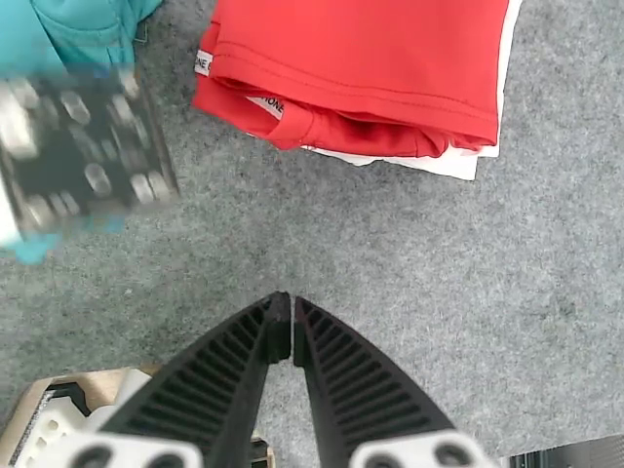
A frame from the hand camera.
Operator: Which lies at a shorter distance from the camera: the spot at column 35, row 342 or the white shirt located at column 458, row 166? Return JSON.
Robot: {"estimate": "spot at column 35, row 342"}
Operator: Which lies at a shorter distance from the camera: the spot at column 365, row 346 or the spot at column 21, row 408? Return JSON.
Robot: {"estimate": "spot at column 365, row 346"}
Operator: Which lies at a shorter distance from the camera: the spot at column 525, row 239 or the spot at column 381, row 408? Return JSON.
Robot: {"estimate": "spot at column 381, row 408"}
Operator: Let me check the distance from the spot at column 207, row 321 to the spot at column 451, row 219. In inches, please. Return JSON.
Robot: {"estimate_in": 6.2}
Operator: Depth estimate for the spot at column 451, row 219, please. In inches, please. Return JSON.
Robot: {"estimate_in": 10.8}
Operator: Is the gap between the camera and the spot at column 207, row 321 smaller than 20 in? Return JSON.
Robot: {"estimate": true}
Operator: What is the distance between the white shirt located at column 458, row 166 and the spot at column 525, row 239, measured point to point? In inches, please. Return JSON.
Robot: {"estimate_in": 2.8}
